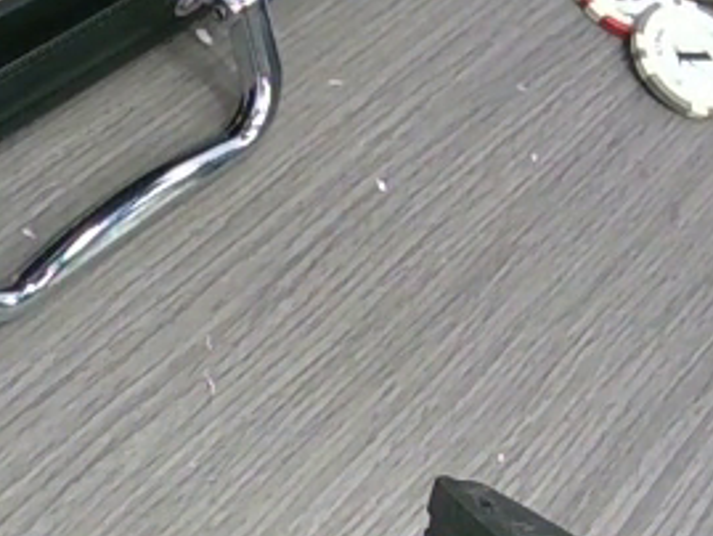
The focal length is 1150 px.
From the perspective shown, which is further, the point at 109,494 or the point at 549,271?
the point at 549,271

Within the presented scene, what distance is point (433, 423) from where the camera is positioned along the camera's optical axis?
0.922 ft

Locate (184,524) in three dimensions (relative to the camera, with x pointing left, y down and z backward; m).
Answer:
(0.038, 0.056, -0.245)

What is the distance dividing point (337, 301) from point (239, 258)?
0.026 meters

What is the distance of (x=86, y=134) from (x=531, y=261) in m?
0.122

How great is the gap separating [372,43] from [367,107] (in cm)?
2.3

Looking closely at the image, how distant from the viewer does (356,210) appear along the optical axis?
0.995 feet

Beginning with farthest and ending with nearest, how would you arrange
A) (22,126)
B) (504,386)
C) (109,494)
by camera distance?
(504,386), (22,126), (109,494)

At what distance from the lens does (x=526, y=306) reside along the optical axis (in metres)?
0.309

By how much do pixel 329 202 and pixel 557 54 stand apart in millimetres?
98

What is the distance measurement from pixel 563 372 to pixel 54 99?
0.472 feet

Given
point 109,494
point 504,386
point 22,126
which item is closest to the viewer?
point 109,494

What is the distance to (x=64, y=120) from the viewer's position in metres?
0.283

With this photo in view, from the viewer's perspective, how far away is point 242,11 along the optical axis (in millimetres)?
284

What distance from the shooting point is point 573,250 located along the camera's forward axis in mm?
324

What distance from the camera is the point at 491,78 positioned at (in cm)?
34.4

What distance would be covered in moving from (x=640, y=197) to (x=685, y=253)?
0.020 metres

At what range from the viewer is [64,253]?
0.830 ft

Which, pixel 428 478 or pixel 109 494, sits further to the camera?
pixel 428 478

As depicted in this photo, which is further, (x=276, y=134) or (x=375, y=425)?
(x=276, y=134)

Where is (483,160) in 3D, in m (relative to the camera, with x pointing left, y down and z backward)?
(-0.033, -0.029, -0.328)

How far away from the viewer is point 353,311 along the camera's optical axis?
0.288 meters

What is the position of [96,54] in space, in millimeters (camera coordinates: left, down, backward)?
(61, -50, -267)
